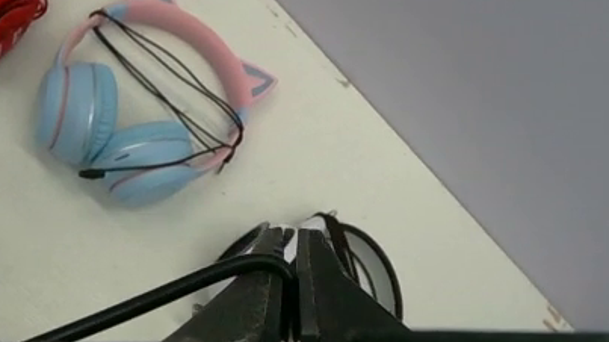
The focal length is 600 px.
Question: Could you tell me whether the ear cup @ <79, 93> would fit into a gap 0.08 meters wide?
A: No
B: Yes
Answer: B

Question: Report the longest visible dimension of the ear cup @ <79, 93>.
A: 0.08 meters
B: 0.05 meters
Answer: A

Question: Range to the ear cup @ <79, 93>?
A: 0.46 meters
B: 0.08 meters
C: 0.14 meters
D: 0.26 meters
Answer: A

